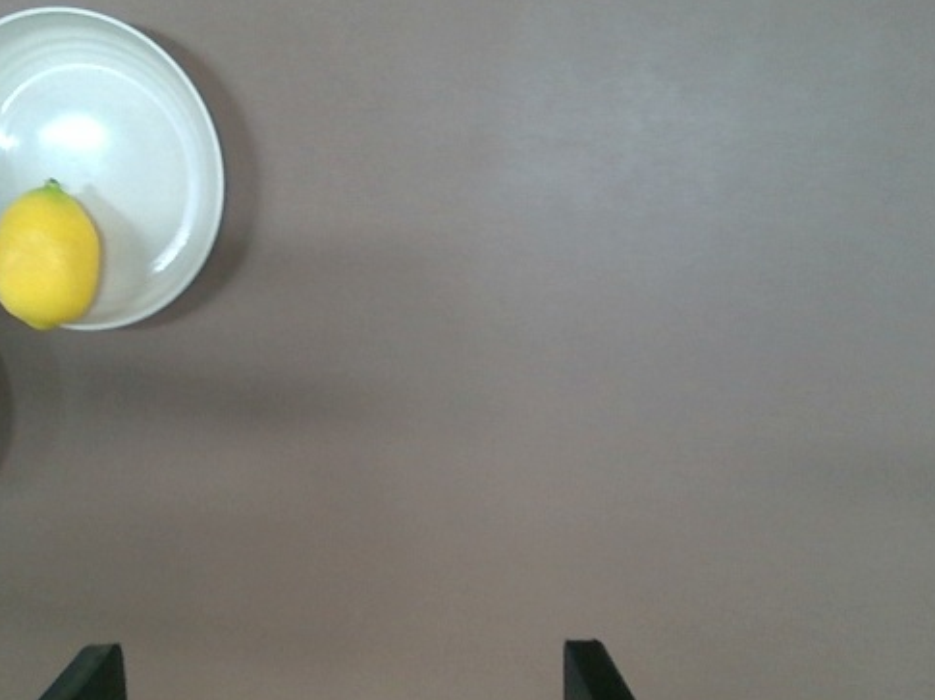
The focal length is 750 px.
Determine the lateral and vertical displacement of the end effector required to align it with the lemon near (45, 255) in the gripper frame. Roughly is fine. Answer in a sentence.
Shift 20 cm to the left and 10 cm up.
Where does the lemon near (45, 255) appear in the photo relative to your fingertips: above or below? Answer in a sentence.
The lemon near (45, 255) appears above the fingertips in the photo.
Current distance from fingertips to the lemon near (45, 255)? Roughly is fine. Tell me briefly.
Around 37 cm, I'd say.
